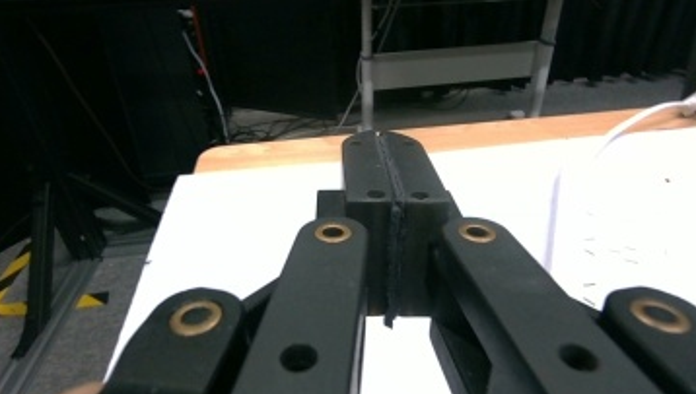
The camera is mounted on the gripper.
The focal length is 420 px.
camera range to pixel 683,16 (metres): 2.09
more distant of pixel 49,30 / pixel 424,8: pixel 424,8
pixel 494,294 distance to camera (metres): 0.06
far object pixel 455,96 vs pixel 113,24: pixel 455,96
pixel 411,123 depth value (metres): 2.05
